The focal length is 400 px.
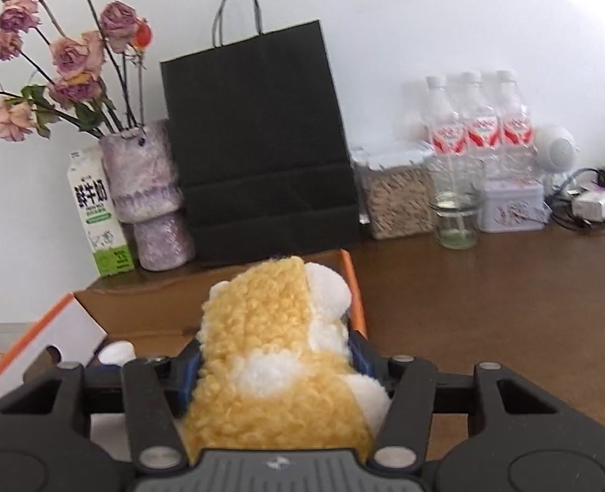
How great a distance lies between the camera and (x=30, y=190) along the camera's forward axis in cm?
74.7

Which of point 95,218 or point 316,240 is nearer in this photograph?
point 316,240

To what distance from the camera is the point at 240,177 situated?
577 millimetres

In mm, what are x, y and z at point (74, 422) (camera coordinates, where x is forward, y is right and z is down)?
(63, -44, 35)

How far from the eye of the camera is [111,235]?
2.147 ft

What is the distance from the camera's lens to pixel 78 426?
64 millimetres

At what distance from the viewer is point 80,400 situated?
0.235 feet

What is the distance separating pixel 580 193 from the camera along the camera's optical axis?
57.1cm

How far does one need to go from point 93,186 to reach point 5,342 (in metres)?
0.74

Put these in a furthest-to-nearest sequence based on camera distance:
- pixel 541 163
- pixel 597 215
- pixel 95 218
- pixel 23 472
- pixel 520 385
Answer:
pixel 95 218 > pixel 541 163 > pixel 597 215 > pixel 520 385 > pixel 23 472

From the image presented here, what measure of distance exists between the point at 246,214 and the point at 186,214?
0.13 metres

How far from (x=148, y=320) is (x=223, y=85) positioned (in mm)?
343

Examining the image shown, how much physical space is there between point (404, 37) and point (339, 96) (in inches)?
5.89

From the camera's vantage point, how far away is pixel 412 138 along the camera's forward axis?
2.081 ft

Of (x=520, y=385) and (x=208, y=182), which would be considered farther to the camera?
(x=208, y=182)

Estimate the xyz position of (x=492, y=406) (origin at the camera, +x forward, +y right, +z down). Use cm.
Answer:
(7.1, 3.9, 3.3)

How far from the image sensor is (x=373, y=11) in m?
0.56

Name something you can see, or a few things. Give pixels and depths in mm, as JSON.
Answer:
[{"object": "yellow-and-white plush toy", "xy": [279, 357], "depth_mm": 89}, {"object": "brown worktop", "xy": [521, 314], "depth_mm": 348}]
